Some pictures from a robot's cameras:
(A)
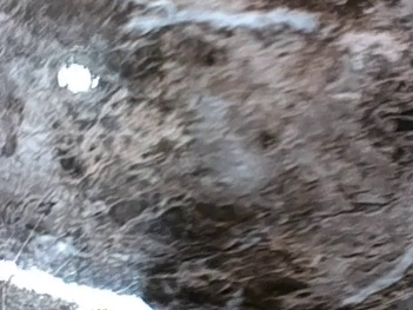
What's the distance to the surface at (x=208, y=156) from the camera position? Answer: 3.9 inches, roughly.
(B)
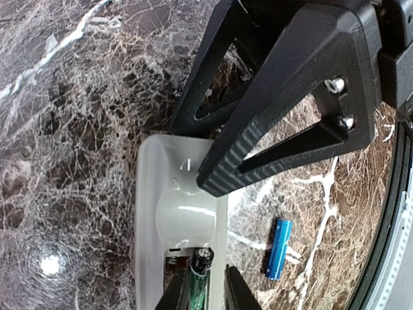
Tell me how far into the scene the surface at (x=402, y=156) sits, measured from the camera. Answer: 9.8 inches, roughly.
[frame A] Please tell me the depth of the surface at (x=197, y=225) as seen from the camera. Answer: Roughly 4.0 inches.
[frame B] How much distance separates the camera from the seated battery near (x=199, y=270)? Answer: The seated battery near (x=199, y=270) sits about 3.8 inches away.
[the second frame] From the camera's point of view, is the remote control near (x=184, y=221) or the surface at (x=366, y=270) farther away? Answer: That would be the surface at (x=366, y=270).
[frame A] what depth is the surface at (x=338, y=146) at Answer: About 3.6 inches from the camera.
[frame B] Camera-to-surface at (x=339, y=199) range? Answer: Close to 7.1 inches.
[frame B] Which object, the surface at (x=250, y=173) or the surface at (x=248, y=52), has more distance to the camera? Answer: The surface at (x=248, y=52) is further away.
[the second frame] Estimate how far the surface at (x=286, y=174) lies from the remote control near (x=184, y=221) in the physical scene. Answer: Around 3.6 inches, point to point.
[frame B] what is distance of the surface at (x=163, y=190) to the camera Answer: Looks like 3.8 inches.
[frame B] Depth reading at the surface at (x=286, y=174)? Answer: Estimated at 6.2 inches.
